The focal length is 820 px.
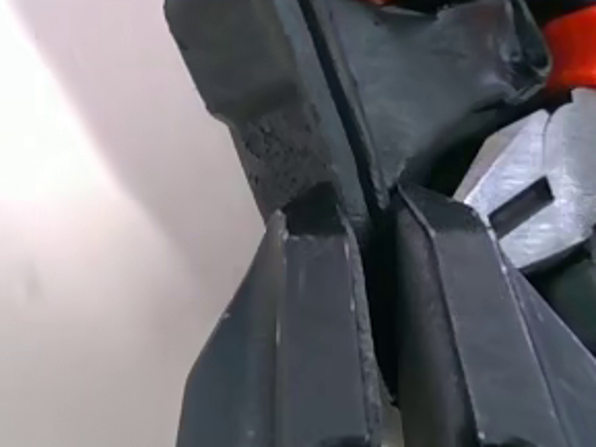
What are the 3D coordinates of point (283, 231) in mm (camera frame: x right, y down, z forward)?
(-1, 1, 75)

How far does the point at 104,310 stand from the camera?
132mm

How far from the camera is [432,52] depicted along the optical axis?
0.10m

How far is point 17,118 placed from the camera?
0.15 m

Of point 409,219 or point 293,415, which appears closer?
point 293,415

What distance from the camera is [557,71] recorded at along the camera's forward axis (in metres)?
0.11

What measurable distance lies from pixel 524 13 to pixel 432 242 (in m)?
0.05

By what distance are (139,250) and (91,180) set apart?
17 mm

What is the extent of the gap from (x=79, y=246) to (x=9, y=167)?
0.79 inches

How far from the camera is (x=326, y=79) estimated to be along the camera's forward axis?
0.09 meters

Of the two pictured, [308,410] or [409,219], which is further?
[409,219]

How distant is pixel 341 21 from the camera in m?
0.09

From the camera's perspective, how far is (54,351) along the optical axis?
0.12 meters

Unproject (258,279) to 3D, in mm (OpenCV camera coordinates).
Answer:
(-3, 5, 72)

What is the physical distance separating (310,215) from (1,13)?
0.11 m

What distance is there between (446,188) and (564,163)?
0.02 metres

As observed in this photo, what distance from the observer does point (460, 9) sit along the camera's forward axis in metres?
0.10

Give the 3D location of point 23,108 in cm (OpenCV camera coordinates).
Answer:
(-5.1, -2.2, 15.1)

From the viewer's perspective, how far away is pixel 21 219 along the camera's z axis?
0.450 feet
